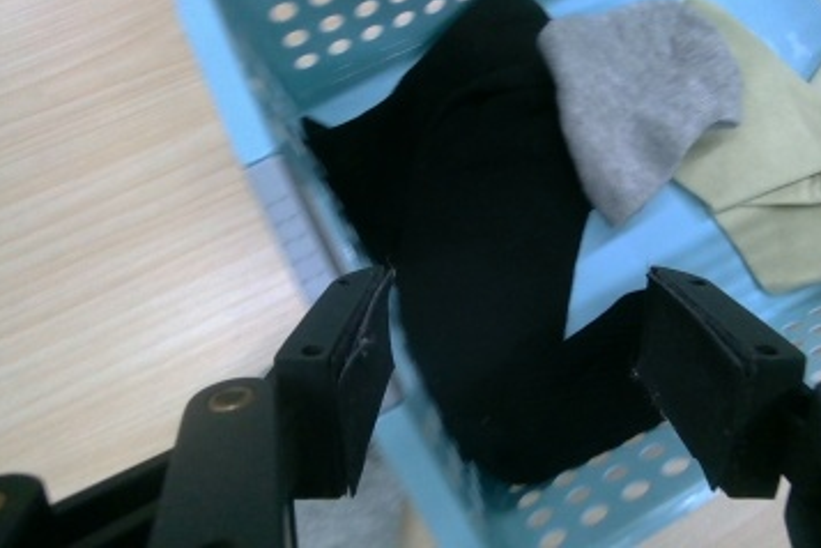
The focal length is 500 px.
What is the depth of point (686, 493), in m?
0.14
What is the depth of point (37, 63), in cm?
21.7
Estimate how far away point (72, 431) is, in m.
0.20
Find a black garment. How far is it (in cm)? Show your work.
Position in the image: (454, 176)
Opposite edges: (419, 63), (605, 447)
Size in pixels = √((605 - 419)² + (447 - 63)²) = 427 px
True size ≈ 17.7 cm
Depth = focal length × true size / size in pixels = 500 × 17.7 / 427 = 20.7 cm
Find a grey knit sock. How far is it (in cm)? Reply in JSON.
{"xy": [640, 58], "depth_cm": 21.6}
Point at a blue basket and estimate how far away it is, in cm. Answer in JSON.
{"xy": [311, 54], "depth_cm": 20.2}
